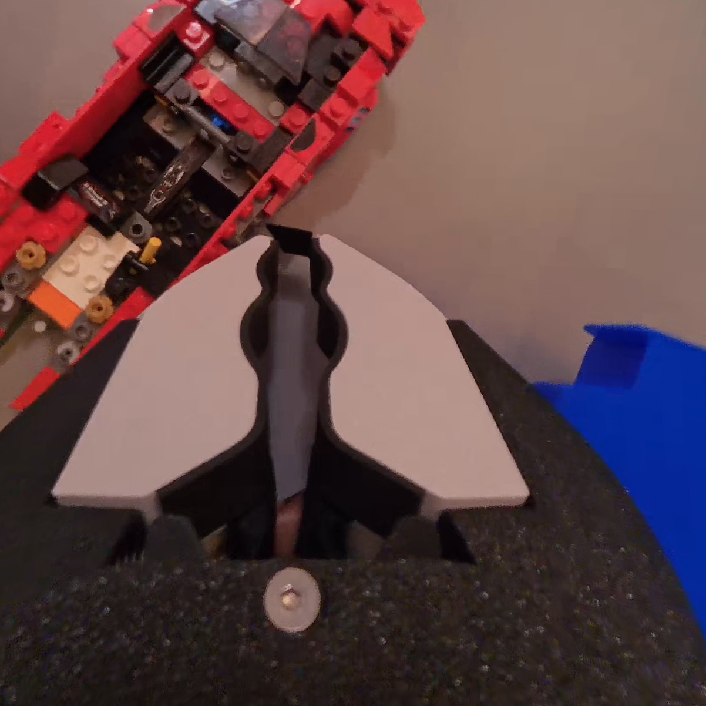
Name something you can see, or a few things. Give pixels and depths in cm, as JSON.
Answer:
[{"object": "car", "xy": [225, 106], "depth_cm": 12.7}]

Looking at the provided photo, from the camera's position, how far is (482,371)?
8.8 cm

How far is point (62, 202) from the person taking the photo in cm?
12.1

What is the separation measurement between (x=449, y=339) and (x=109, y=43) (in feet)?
0.483

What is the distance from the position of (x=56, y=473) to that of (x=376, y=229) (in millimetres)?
125

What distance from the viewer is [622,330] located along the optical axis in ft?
0.443

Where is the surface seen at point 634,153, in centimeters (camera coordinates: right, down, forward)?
(10.7, -7.8, 18.2)

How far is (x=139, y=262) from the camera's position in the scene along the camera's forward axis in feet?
0.428

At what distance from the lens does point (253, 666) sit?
5.0cm

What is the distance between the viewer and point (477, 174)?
6.66 inches

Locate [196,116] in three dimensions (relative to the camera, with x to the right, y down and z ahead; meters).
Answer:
(-0.047, -0.071, 0.127)

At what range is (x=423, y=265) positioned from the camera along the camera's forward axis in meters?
0.168

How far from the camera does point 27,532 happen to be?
0.060m

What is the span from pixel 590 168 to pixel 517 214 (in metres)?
0.035

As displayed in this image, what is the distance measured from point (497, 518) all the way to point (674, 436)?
6.5 centimetres
